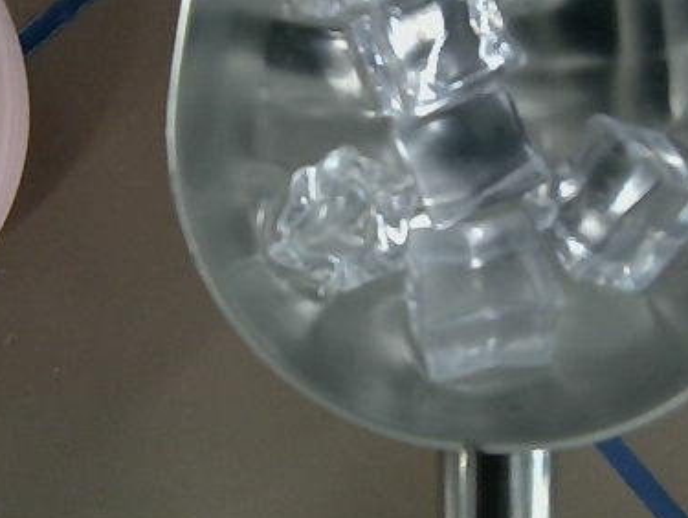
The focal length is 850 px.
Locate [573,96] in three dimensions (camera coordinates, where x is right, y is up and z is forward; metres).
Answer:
(0.037, 0.026, 0.132)

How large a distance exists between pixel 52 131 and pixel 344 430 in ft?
0.545

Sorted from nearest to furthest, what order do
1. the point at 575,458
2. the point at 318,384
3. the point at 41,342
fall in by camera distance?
the point at 318,384 → the point at 575,458 → the point at 41,342

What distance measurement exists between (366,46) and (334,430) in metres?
0.234

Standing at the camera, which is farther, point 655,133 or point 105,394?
point 105,394

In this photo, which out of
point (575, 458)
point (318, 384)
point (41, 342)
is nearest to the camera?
point (318, 384)

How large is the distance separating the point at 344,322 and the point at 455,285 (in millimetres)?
17

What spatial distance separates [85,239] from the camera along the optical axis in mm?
348

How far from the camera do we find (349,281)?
0.124 m

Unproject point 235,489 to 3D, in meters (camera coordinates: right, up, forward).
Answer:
(-0.043, -0.092, 0.349)

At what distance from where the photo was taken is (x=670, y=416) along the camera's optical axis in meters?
0.327

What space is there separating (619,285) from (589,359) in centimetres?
1.3

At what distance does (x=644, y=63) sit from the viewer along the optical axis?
0.132m

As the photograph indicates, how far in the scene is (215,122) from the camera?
0.127 metres

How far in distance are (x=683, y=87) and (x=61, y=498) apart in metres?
0.307

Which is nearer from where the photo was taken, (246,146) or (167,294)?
(246,146)

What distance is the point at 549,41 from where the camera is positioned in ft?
0.439

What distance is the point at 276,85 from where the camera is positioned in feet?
0.427

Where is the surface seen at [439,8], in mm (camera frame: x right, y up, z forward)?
(15, 39, 129)

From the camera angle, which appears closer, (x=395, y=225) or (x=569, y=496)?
(x=395, y=225)

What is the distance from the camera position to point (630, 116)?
13.1 cm

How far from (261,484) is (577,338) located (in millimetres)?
248

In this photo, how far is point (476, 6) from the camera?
130 mm
